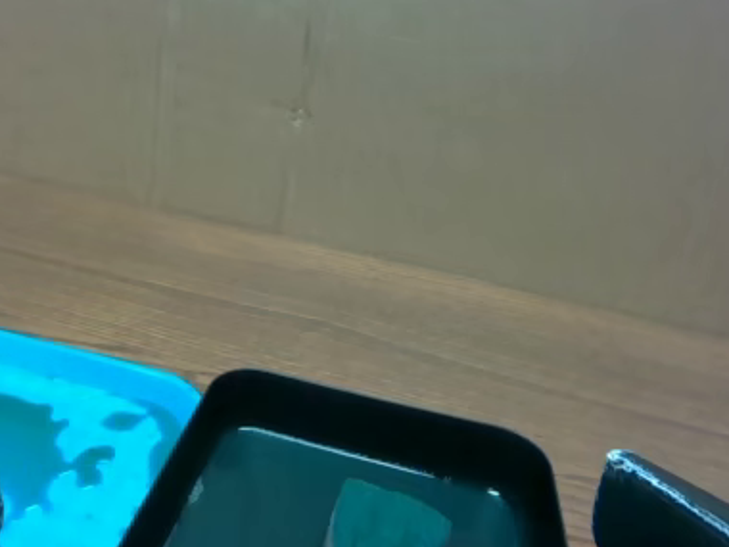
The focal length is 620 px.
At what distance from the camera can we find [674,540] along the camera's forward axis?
0.268ft

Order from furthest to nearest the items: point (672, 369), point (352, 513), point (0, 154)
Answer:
1. point (0, 154)
2. point (672, 369)
3. point (352, 513)

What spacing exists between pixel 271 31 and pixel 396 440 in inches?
15.87

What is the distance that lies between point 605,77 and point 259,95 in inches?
12.29

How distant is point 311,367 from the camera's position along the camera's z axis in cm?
44.8

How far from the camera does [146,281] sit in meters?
0.514

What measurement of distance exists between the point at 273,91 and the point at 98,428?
0.374 metres

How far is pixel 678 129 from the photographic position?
1.847ft

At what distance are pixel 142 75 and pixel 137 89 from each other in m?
0.016

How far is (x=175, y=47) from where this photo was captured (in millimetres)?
595

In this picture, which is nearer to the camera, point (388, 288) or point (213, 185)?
point (388, 288)

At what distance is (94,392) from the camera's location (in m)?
0.372

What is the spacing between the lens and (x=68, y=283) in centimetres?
48.7

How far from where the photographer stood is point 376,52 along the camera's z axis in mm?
572

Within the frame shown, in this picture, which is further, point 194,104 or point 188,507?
point 194,104

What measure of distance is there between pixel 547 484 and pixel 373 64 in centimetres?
39.9

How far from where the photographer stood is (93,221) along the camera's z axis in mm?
595

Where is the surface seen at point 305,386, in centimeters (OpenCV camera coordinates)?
(-3.4, 6.5, 35.9)

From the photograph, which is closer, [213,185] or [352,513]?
[352,513]

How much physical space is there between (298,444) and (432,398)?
117 mm

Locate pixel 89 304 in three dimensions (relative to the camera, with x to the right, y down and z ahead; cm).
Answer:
(-21.4, 2.4, 46.4)

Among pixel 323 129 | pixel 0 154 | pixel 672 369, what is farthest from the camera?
pixel 0 154

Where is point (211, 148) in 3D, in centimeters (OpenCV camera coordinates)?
(-15.8, -12.9, 62.9)
